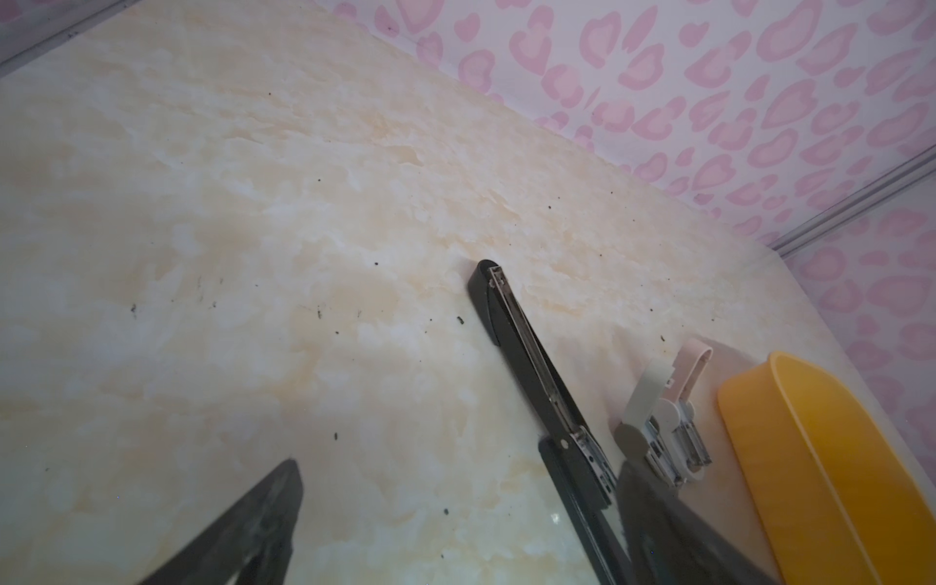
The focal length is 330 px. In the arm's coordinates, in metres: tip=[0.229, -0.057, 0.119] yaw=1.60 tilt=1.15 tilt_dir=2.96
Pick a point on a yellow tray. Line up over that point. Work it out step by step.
Yellow tray: pixel (840, 545)
Going straight down, the gripper lands at: (364, 514)
Offset right in the image: about 0.339 m
Offset up in the image: about -0.017 m
Image right, in the arm's axes = (cos(yaw), sin(yaw)) = (cos(1.60), sin(1.60)) = (-0.029, 1.000)
Image up, in the arm's axes = (-sin(yaw), cos(yaw)) = (-1.000, -0.029)
Move = offset right * image right + offset up * image up = 0.339 * (-0.029, 1.000) + (-0.017) * (-1.000, -0.029) = (0.007, 0.339) m
Goal = tip + move = (0.229, -0.057) + (0.007, 0.339) = (0.236, 0.282) m
Length of the move = sqrt(0.007^2 + 0.339^2) = 0.339 m
Lined up to begin with (within 0.02 m)? 0.339 >= 0.02, so no
